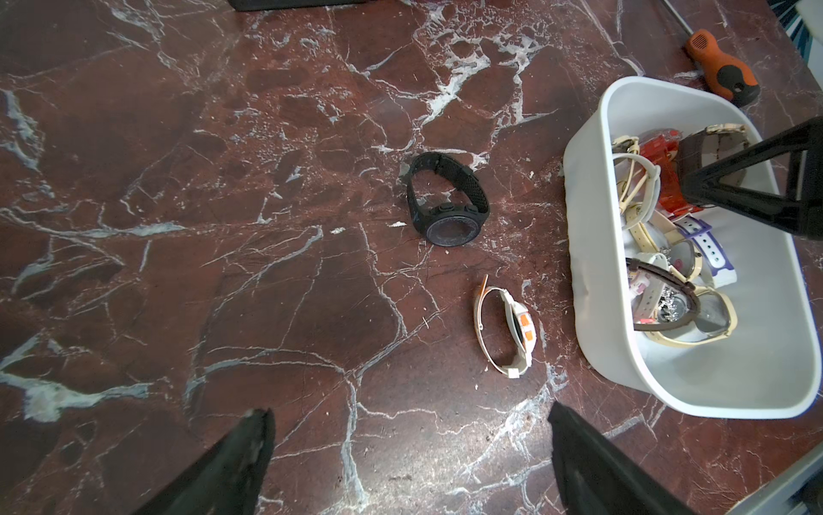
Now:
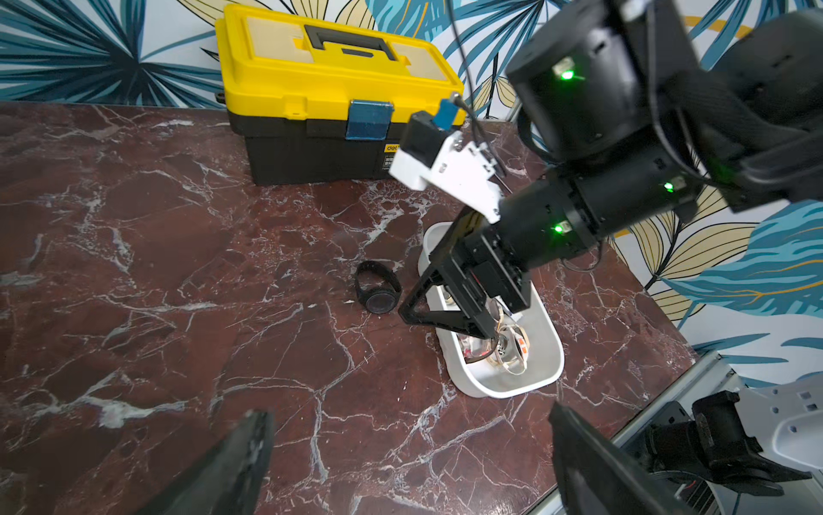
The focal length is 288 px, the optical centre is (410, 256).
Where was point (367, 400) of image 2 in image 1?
[427, 388]
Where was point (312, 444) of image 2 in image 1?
[344, 453]
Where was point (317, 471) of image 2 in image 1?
[353, 494]
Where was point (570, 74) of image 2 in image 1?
out of view
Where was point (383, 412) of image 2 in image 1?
[452, 407]
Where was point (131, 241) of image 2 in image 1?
[37, 114]
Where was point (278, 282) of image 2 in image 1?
[282, 188]
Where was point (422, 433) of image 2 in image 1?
[513, 440]
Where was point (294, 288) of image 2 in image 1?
[307, 200]
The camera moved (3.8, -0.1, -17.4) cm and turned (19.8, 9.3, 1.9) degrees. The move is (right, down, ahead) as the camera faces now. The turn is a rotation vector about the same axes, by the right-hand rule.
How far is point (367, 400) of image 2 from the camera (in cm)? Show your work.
Match in image 1: (427, 388)
Lens distortion: small, but non-square pixels can throw off triangulation
Depth by eye ≈ 34.6 cm
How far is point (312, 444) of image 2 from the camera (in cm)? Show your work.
Match in image 1: (344, 453)
Lens distortion: small, but non-square pixels can throw off triangulation
Depth by eye ≈ 30.7 cm
